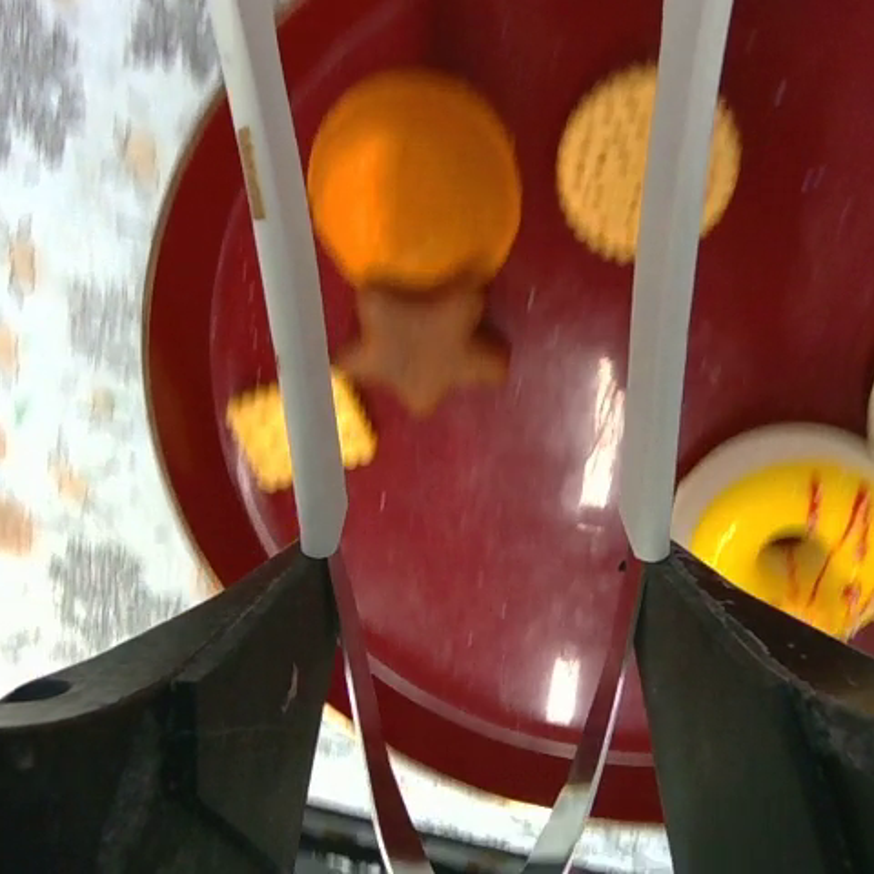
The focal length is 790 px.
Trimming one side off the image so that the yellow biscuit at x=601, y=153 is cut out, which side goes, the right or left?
Right
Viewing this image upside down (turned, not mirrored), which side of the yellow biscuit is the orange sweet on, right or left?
Right
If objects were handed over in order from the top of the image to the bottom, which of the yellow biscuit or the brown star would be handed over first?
The yellow biscuit
